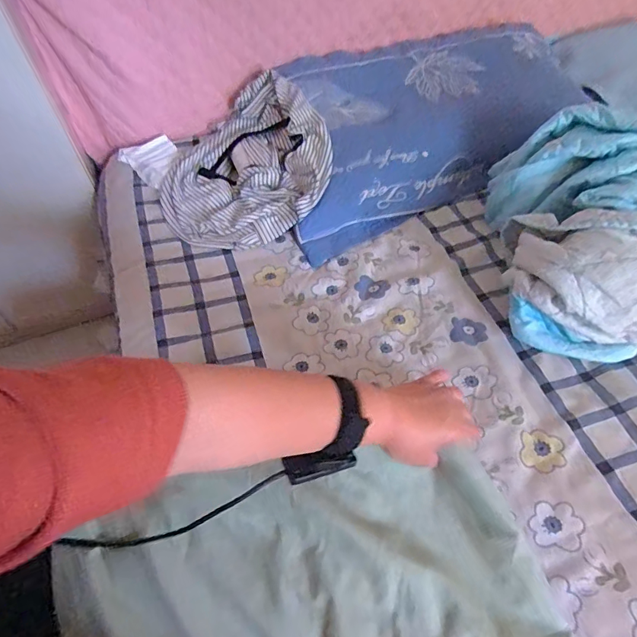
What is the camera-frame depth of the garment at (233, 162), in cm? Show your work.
Edge pixels: (164, 217), (327, 128)
Physical size across the line of sight ≈ 36.2 cm
Size in the image = sqrt((327 - 164)^2 + (217 - 128)^2) = 186 px
Focal length ≈ 450 px
Depth = focal length * physical size / size in the image = 450 * 36.2 / 186 = 87.6 cm
